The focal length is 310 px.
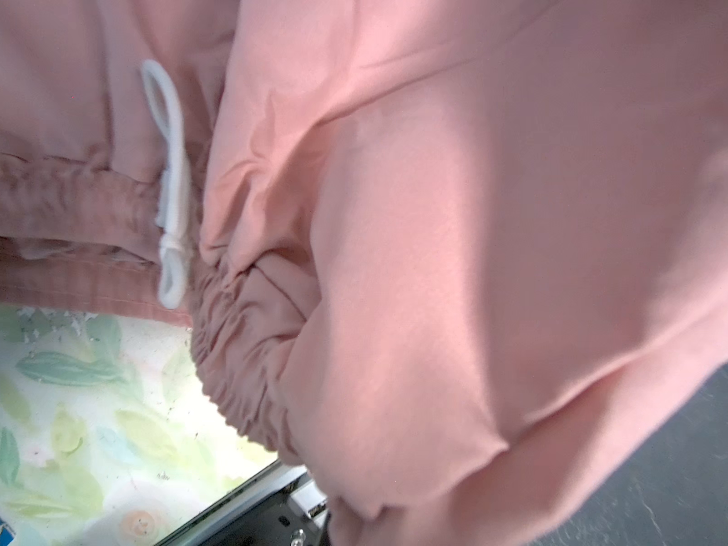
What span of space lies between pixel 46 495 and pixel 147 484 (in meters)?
0.073

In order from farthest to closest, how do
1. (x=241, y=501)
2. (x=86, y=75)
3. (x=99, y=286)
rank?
(x=241, y=501), (x=99, y=286), (x=86, y=75)

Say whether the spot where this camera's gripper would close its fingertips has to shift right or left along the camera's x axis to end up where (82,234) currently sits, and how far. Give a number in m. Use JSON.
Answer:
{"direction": "left", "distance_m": 0.142}

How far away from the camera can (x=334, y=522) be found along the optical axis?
73 mm

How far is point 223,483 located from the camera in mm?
226

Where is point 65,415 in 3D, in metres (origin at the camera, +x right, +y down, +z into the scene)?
(-0.208, 0.092, 0.205)

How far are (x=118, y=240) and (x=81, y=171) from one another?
3.5 centimetres

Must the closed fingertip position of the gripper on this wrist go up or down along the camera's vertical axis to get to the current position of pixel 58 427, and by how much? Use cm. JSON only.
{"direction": "down", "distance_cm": 4.3}

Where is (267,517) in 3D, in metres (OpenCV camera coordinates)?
(-0.075, 0.178, 0.226)

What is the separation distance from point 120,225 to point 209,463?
16.9cm

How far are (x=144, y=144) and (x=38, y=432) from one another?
0.208 metres

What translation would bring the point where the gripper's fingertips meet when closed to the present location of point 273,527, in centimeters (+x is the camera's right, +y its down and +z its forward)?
(-6.9, 12.8, 13.6)

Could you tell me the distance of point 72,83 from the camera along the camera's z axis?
155 millimetres

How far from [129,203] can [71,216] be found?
0.092 ft

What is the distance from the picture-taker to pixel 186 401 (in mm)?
210

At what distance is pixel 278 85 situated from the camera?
0.115m

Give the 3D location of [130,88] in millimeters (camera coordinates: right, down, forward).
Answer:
(-111, -81, 152)

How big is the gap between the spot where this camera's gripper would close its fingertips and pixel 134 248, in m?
0.154

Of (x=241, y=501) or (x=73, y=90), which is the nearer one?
(x=73, y=90)

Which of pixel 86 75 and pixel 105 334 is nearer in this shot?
pixel 86 75

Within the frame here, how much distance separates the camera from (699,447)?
0.259 metres

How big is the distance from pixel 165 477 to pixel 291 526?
10.3 centimetres

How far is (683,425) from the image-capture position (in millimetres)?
253

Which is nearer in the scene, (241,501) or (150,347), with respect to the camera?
(150,347)

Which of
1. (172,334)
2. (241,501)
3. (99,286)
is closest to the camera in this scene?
(99,286)

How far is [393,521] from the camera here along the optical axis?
0.081 m

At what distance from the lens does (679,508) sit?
270 mm
